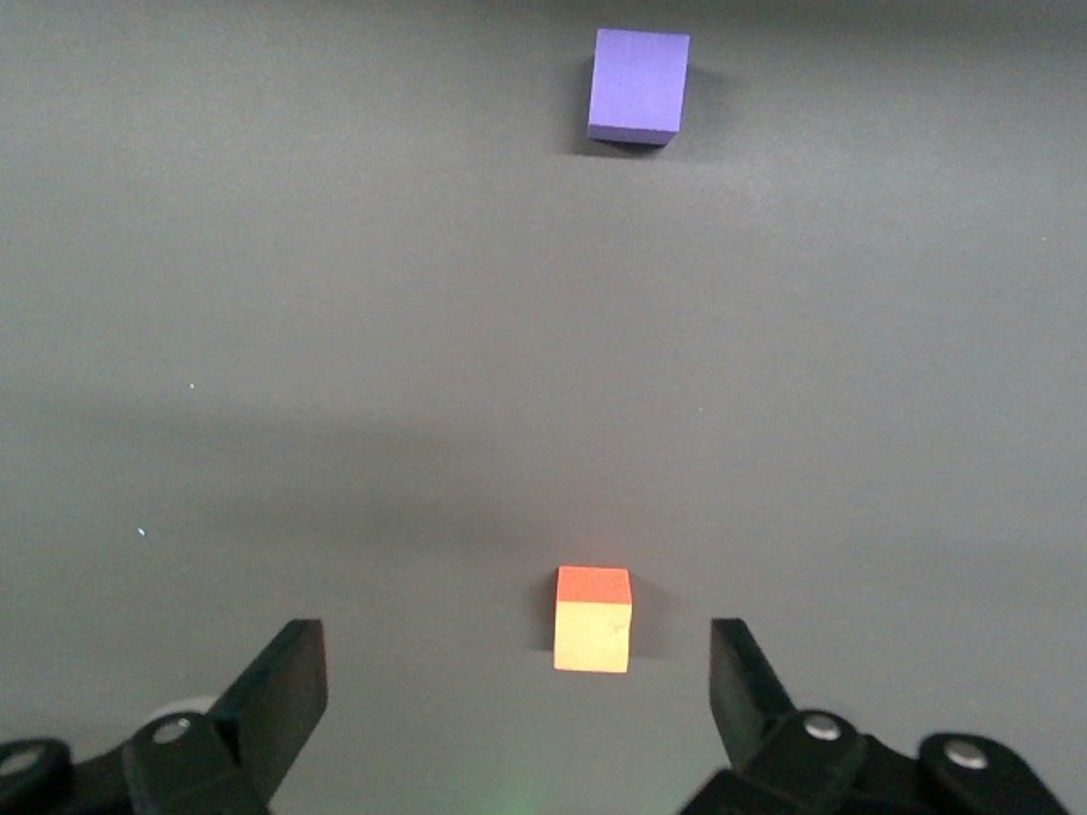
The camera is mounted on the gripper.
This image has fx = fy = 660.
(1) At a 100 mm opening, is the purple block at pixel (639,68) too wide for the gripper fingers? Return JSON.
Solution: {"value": false}
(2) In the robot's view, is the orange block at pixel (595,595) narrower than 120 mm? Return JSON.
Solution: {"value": true}
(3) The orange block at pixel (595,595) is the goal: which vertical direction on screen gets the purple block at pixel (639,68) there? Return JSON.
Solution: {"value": "down"}
